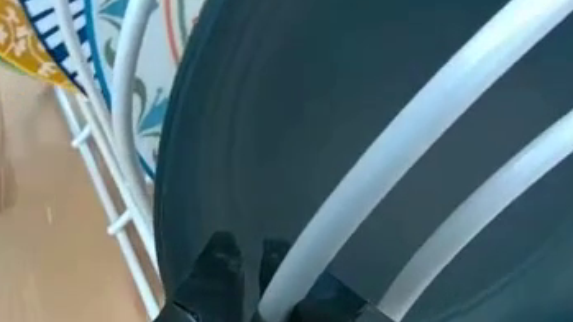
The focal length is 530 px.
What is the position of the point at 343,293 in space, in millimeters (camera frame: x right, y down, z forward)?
(8, 19, 79)

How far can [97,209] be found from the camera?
267mm

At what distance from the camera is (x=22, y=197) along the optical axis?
279 mm

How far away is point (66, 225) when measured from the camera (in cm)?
26.4

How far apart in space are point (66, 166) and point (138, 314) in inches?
4.05

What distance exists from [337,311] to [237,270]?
21 millimetres

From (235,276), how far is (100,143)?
228 mm

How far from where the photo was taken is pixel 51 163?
0.950 ft

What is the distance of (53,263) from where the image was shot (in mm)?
253

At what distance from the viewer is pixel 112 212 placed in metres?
0.264

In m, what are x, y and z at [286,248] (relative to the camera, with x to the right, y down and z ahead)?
(0.000, 0.016, 0.099)

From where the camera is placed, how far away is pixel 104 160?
0.285 metres

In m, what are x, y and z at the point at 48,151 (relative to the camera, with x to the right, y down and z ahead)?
(-0.138, -0.005, 0.294)

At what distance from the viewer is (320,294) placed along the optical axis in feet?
0.258

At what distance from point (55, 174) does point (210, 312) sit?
245 millimetres

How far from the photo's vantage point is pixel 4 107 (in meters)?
0.322
